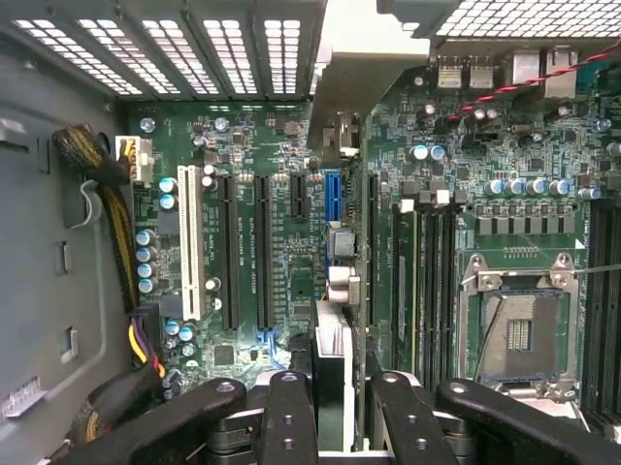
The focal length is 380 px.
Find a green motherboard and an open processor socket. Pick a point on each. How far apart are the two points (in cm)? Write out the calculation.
Green motherboard: at (282, 252), depth ≈ 22.5 cm
Open processor socket: at (519, 330), depth ≈ 23.7 cm
Gap in the image plane ≈ 15.5 cm
Depth gap = 23.7 − 22.5 = 1.2 cm
Total distance = √(gap in the image plane² + depth gap²) = √(15.5² + 1.2²) = 15.5 cm
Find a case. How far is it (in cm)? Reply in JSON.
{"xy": [195, 49], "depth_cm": 14.6}
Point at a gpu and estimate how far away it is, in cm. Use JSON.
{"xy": [332, 372], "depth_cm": 11.7}
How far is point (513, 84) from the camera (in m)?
0.20
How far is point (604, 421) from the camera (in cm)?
23.4
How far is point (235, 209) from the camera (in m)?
0.22
